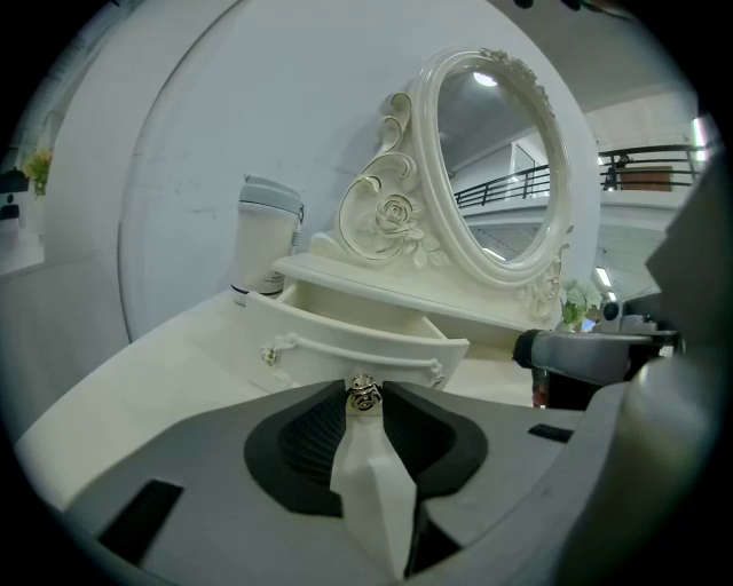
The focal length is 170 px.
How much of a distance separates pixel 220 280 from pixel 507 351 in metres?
0.684

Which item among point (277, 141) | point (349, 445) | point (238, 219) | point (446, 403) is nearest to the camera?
point (446, 403)

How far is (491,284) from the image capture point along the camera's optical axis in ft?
1.082

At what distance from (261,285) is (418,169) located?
0.307 meters

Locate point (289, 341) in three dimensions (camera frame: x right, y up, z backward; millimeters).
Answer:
(-51, -32, -105)

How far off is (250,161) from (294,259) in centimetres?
27.3

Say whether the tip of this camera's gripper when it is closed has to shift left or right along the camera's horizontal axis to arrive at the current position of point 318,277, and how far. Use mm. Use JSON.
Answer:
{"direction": "left", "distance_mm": 52}

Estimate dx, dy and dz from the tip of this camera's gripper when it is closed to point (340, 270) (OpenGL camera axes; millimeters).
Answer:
(-39, 79, -89)

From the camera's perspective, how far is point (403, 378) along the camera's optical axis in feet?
0.385

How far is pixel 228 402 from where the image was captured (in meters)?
0.099

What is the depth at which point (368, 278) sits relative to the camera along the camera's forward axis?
0.226 m

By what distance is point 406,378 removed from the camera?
0.118 m

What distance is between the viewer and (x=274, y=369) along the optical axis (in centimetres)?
11.1

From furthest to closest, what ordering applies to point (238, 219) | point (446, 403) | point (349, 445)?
1. point (238, 219)
2. point (349, 445)
3. point (446, 403)

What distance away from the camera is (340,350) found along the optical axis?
0.349 ft

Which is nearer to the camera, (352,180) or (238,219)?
(238,219)

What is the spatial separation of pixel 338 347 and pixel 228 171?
15.89 inches

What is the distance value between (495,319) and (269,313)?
273 mm

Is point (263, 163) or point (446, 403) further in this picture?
point (263, 163)

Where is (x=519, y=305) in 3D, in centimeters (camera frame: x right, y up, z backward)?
(40.1, -3.3, -36.8)

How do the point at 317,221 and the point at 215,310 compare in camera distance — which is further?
the point at 317,221

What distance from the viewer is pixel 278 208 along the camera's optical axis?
19.7cm

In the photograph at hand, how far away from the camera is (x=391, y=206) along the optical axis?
251mm

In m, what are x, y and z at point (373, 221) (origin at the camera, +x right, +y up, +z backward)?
(0.011, 0.115, -0.265)

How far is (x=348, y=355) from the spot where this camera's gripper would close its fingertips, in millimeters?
24

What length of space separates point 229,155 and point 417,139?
361mm

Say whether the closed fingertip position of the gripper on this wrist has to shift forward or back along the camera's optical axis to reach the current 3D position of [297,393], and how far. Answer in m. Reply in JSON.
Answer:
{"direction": "back", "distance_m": 0.031}
